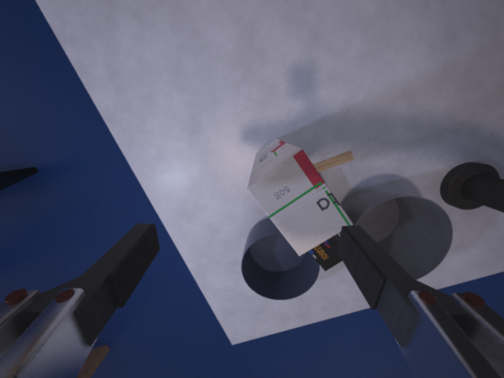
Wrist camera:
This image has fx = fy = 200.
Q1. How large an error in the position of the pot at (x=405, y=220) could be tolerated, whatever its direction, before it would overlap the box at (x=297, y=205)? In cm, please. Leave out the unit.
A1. 10.4

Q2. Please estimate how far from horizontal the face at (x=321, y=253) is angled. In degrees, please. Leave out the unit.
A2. 0

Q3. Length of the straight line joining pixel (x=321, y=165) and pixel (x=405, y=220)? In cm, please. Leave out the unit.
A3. 19.7

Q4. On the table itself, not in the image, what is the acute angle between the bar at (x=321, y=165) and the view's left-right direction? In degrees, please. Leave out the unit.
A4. 22

